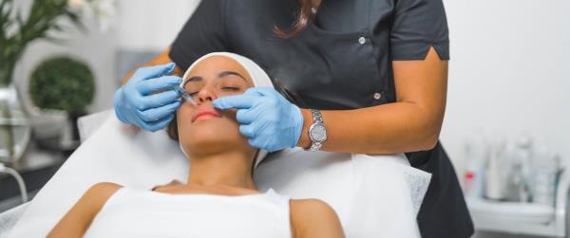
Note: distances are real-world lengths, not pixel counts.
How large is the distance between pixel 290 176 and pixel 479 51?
1.25 meters

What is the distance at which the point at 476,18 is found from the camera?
216 centimetres

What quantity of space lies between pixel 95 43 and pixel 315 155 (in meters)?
1.73

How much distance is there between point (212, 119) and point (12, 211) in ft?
1.52

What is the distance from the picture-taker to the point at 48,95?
2020 millimetres

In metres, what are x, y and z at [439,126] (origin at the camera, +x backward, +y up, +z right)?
(-1.08, -0.01, 0.30)

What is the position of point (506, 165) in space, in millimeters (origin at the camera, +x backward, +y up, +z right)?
(-2168, -179, 851)

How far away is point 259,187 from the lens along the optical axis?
128 centimetres

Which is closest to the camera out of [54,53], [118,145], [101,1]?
[118,145]

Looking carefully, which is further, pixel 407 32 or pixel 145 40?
pixel 145 40

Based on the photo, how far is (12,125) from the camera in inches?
64.5

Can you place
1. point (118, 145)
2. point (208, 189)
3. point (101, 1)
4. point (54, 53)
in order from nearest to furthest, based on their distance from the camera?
1. point (208, 189)
2. point (118, 145)
3. point (101, 1)
4. point (54, 53)

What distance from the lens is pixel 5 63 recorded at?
161 centimetres

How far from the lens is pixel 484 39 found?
7.12 ft

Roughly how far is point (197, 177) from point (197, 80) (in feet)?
0.65

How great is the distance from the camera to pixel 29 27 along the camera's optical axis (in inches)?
65.4

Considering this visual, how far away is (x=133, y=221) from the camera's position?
0.97 metres

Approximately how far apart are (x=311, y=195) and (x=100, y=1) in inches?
45.3

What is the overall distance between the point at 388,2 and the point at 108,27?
1.79 metres

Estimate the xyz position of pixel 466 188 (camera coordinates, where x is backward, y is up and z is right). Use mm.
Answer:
(-2227, -273, 717)

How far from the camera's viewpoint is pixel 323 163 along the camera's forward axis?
123 centimetres

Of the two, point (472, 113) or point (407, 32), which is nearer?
point (407, 32)

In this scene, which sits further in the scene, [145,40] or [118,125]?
[145,40]
